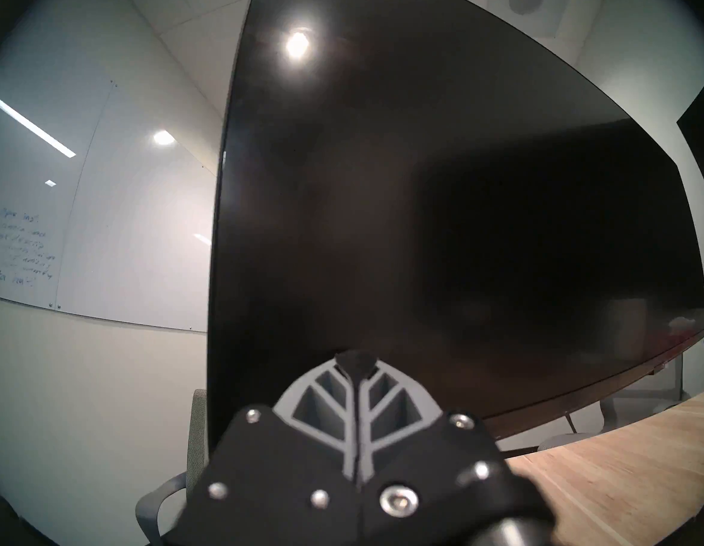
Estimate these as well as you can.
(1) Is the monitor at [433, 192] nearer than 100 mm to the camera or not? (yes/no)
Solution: No
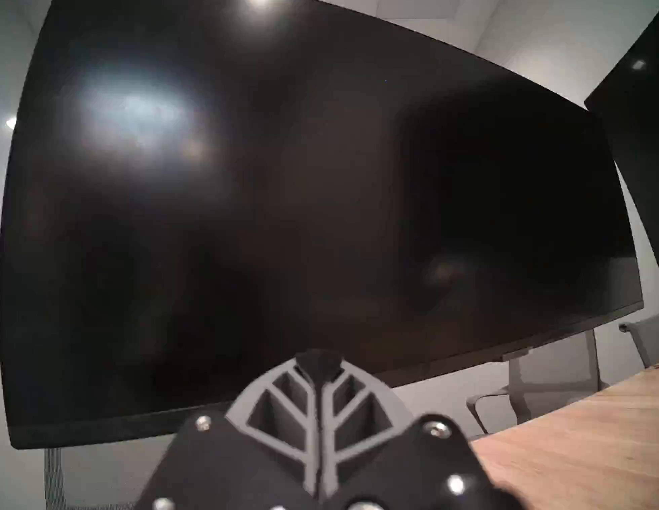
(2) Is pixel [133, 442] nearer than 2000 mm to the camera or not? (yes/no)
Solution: Yes
